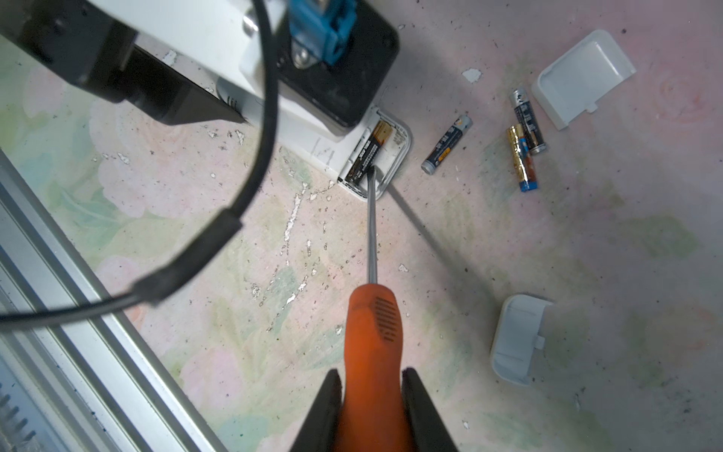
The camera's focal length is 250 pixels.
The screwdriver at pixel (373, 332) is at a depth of 8.6 centimeters.
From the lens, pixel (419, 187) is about 18.3 centimeters away.
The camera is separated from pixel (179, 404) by 19.4 centimeters.
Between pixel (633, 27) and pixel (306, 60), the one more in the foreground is pixel (306, 60).
